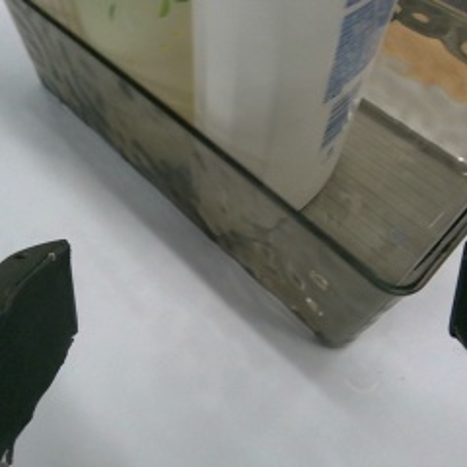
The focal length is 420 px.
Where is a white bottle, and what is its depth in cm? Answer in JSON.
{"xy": [285, 51], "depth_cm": 13.2}
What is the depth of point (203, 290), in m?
0.214
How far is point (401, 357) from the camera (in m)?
0.199
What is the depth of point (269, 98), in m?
0.146
